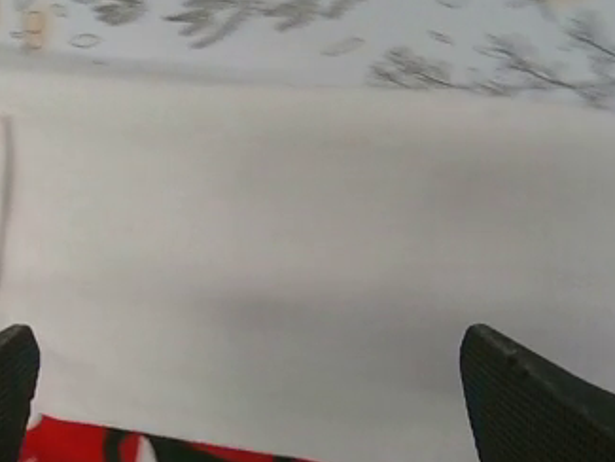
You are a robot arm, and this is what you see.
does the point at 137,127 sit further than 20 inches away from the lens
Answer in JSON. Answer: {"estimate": false}
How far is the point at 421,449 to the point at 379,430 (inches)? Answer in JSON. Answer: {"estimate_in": 0.5}
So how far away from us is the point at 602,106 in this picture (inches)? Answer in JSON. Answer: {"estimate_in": 7.9}
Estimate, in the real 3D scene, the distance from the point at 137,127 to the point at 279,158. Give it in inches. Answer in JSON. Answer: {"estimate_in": 2.0}
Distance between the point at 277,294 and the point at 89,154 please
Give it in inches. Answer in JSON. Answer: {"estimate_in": 3.2}
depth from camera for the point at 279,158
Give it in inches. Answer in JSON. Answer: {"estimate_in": 9.0}
